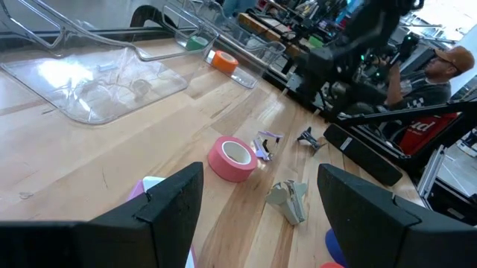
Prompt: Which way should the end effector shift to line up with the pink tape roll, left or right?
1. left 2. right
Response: 1

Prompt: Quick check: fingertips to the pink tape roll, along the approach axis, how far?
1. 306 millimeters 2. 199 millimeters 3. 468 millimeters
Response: 2

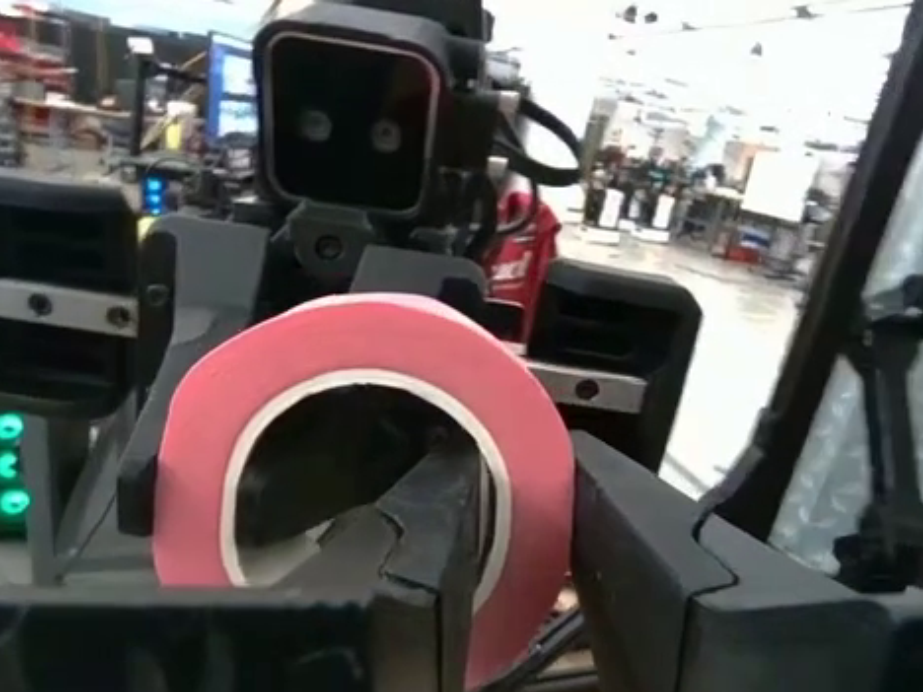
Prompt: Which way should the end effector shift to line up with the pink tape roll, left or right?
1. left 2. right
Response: 1

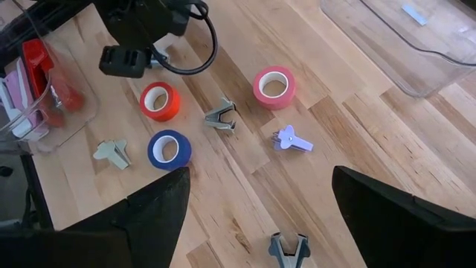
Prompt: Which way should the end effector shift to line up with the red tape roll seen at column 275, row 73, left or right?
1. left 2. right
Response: 2

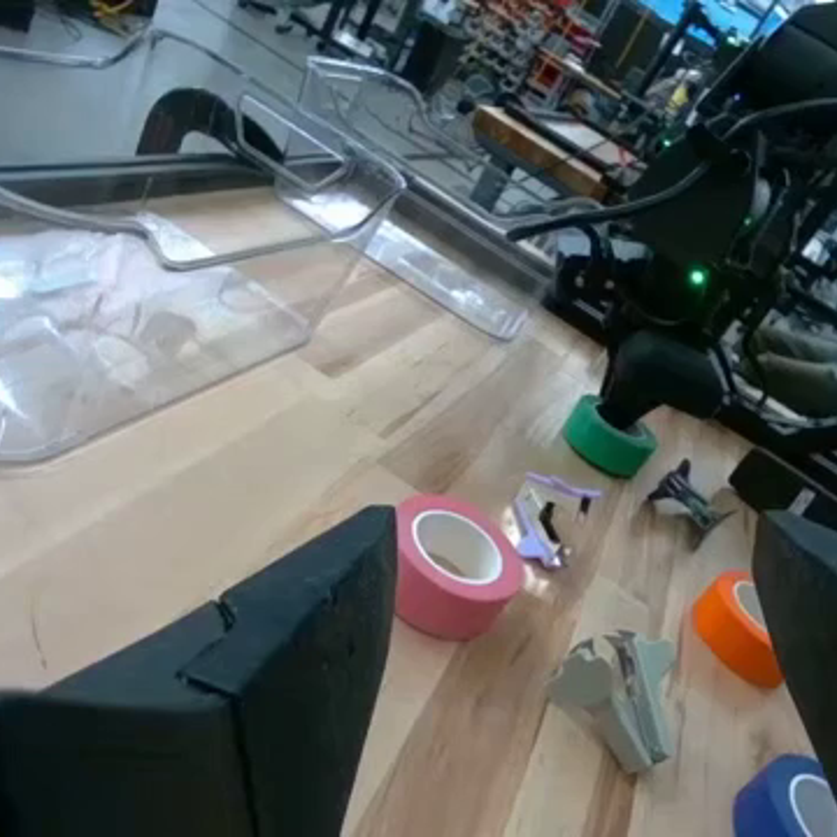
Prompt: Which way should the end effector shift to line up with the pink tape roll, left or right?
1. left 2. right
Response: 1

